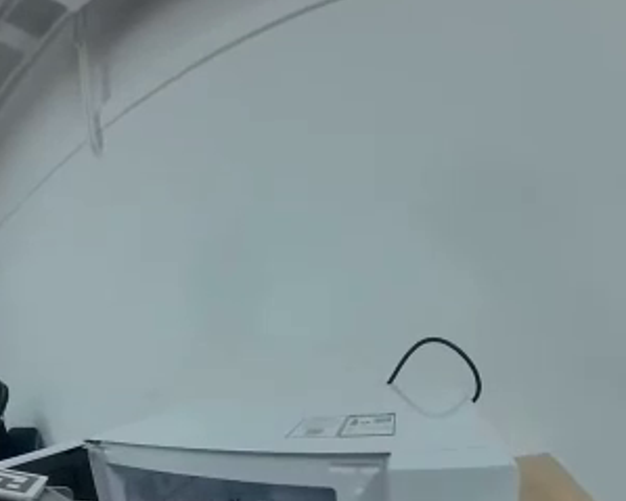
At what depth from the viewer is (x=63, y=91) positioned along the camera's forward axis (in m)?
1.325

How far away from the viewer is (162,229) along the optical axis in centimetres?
94.9

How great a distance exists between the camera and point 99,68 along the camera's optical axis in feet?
4.168

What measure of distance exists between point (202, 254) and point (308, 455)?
2.539 ft

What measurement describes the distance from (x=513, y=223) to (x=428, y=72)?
43.1 centimetres

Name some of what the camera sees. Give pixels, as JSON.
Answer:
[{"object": "black cable", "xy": [434, 340]}]

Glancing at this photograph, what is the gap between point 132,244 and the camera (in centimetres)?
97.5

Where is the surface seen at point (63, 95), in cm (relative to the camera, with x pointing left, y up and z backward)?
(119.3, 88.6, -131.7)

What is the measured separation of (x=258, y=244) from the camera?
84.5cm

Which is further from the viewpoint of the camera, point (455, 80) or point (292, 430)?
point (455, 80)

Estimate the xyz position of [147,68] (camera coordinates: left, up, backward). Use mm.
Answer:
(607, 766, -1139)

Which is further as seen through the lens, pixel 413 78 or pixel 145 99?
pixel 145 99

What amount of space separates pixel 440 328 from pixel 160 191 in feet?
2.975

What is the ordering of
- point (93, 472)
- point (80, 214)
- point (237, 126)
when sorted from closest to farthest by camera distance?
point (93, 472)
point (237, 126)
point (80, 214)

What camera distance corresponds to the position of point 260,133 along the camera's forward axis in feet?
3.004

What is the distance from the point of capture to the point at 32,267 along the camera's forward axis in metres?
1.154

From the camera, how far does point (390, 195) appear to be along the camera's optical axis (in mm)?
781

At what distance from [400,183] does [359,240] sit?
0.547 feet
